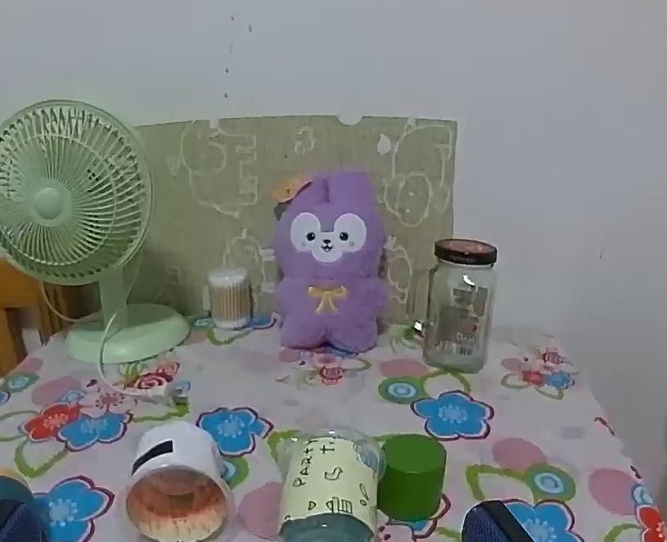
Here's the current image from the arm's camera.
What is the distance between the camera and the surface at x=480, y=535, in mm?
From where the picture was taken, the surface at x=480, y=535 is about 101 millimetres away.

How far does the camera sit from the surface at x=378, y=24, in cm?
The depth of the surface at x=378, y=24 is 61.4 centimetres.

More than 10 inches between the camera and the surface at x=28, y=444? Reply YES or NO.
YES

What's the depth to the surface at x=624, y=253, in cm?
Measured from the camera, the surface at x=624, y=253 is 66.2 centimetres away.

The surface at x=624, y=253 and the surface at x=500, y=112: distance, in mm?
The actual distance between the surface at x=624, y=253 and the surface at x=500, y=112 is close to 272 millimetres.

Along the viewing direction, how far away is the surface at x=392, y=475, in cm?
The camera sees the surface at x=392, y=475 at a depth of 33.4 centimetres.

